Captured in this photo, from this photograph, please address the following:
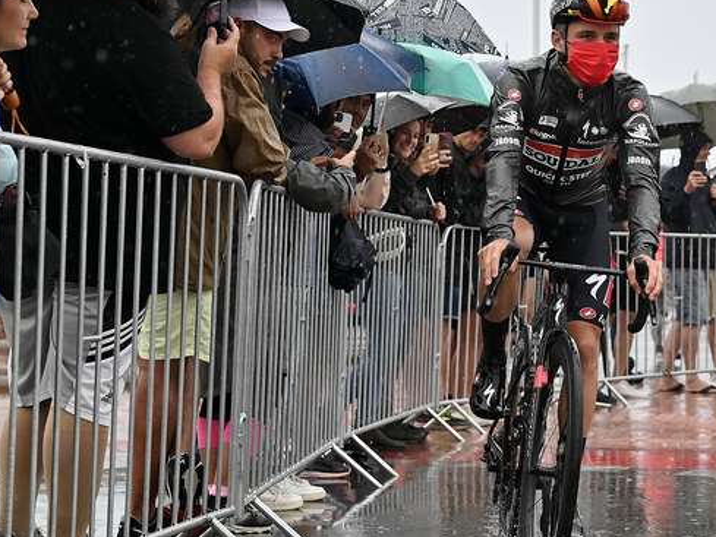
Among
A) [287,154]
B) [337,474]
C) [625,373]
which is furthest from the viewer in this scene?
[625,373]

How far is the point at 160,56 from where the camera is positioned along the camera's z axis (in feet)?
20.1

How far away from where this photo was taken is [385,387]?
34.4 feet

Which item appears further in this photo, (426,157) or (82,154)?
(426,157)

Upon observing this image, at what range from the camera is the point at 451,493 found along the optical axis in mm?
9304

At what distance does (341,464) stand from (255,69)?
3132 mm

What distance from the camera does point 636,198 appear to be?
22.4ft

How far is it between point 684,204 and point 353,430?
26.1 feet

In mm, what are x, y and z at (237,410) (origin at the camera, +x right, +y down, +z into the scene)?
(-449, 530, 7075)

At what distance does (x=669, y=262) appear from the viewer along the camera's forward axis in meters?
16.4

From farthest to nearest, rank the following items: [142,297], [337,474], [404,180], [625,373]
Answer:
1. [625,373]
2. [404,180]
3. [337,474]
4. [142,297]

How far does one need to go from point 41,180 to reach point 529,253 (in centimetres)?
277

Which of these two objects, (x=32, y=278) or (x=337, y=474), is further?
(x=337, y=474)

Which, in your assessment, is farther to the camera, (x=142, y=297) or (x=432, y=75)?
(x=432, y=75)

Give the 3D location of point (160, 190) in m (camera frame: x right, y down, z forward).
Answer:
(-0.64, -0.25, 6.12)

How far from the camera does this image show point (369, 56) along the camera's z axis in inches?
371

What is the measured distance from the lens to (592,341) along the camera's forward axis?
6878mm

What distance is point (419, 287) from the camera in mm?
11141

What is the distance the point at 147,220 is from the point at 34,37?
0.72 m

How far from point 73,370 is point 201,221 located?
3.41ft

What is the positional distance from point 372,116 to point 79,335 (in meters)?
4.52

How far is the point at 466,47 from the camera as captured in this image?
41.5ft

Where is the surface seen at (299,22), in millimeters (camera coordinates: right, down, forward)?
(-279, -1170, 8952)
